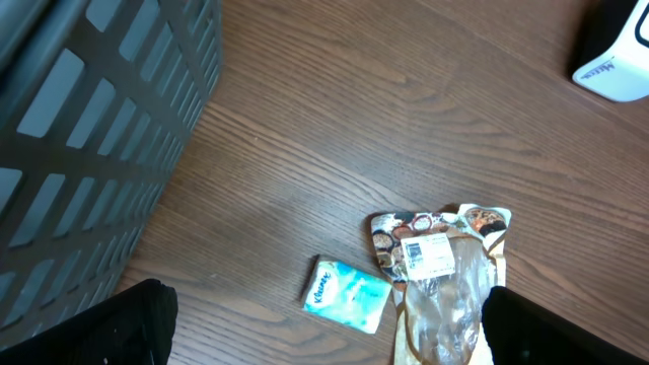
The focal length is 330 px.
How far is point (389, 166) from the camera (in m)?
0.357
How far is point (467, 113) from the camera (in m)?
0.377
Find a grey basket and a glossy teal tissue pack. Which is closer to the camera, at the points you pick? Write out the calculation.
Grey basket: pixel (116, 136), depth ≈ 15.8 cm
Glossy teal tissue pack: pixel (346, 294), depth ≈ 30.9 cm
Comparison: 15.8 < 30.9
Closer to the camera: grey basket
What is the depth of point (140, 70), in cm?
14.9
